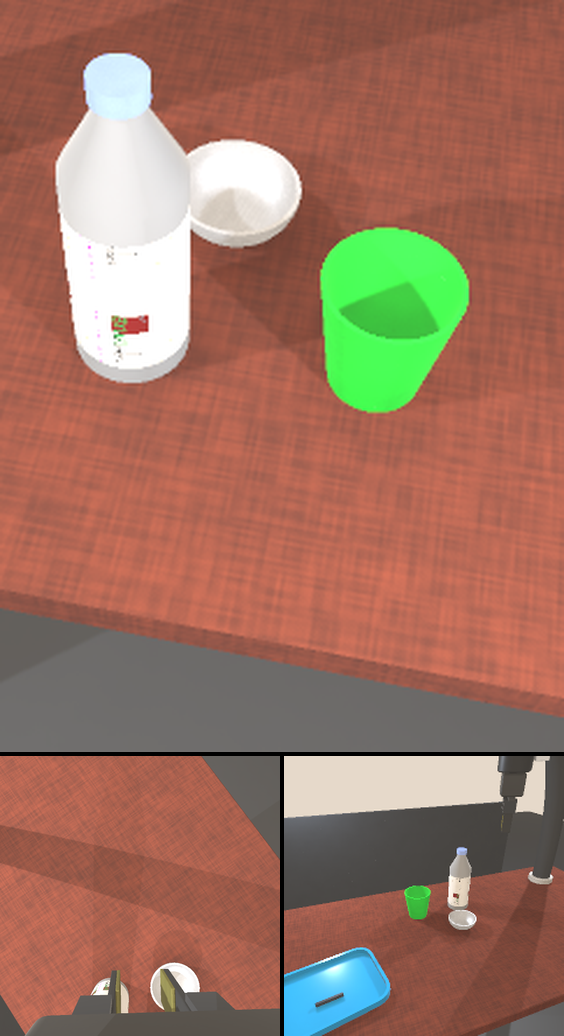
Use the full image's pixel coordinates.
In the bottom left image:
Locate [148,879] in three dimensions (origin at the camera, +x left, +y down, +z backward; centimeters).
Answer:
(-1.5, -3.1, -43.1)

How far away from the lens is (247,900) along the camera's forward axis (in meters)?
0.434

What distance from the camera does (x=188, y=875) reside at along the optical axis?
0.434 metres

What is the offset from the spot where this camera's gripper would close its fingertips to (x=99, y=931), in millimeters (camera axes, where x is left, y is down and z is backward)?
(75, 7, -273)

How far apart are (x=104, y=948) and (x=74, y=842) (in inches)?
8.14

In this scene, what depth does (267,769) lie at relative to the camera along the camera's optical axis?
4.352 feet

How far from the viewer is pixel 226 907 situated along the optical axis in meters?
0.432

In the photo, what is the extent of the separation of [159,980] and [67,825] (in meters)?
0.334

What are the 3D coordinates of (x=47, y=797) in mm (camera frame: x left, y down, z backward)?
(177, -189, -434)

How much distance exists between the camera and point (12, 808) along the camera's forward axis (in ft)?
1.413

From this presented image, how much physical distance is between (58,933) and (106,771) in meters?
0.319

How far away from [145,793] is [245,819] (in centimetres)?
19.0

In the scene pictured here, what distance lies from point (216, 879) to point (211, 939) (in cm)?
10.9

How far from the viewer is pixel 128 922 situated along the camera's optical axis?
16.76 inches

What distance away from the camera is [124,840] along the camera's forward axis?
1.422 feet

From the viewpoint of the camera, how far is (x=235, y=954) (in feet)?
1.406

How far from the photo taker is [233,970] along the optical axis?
1.401ft

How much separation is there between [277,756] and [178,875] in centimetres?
134.5

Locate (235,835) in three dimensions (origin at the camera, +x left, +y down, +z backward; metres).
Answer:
(-0.175, -0.111, -0.440)
